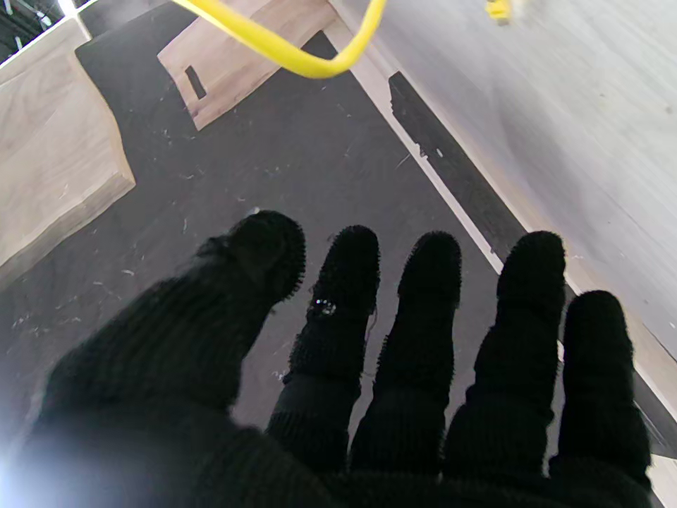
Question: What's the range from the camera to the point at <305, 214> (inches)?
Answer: 22.9

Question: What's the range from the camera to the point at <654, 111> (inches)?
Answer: 6.9

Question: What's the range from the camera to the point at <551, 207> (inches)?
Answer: 14.3

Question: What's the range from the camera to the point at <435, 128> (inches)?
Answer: 21.4

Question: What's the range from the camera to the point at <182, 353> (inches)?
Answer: 2.5

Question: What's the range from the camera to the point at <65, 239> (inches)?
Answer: 28.0

